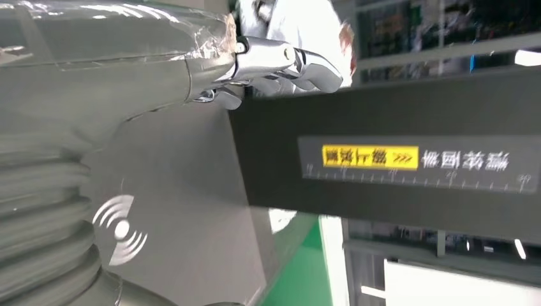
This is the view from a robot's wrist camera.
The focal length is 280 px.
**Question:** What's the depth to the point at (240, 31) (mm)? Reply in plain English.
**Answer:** In camera coordinates, the point at (240, 31) has a depth of 348 mm.

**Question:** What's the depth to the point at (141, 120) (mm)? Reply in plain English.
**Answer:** In camera coordinates, the point at (141, 120) has a depth of 220 mm.

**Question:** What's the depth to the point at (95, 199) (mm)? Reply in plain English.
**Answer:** In camera coordinates, the point at (95, 199) has a depth of 190 mm.

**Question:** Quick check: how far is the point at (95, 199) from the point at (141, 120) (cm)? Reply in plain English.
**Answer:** The distance of the point at (95, 199) from the point at (141, 120) is about 6.8 cm.

